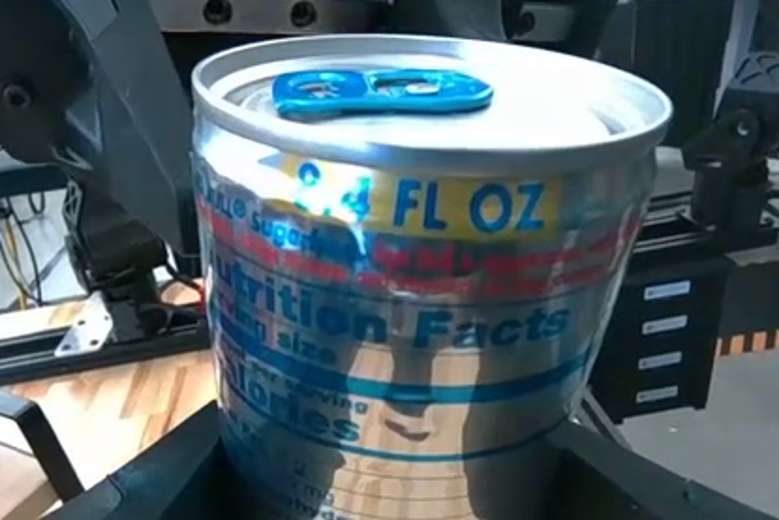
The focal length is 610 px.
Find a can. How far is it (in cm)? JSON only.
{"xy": [419, 229], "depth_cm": 5.6}
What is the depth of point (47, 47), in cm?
11.7
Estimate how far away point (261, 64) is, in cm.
7.9
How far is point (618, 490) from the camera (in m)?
0.072
